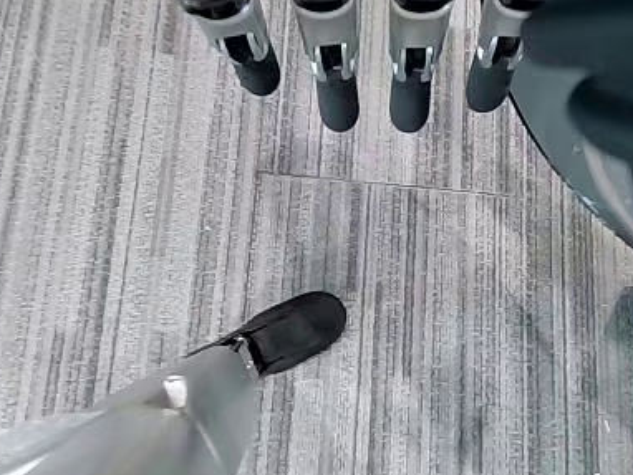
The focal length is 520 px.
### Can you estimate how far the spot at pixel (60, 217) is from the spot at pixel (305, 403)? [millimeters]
About 299 mm

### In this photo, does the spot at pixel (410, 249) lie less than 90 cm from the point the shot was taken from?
Yes

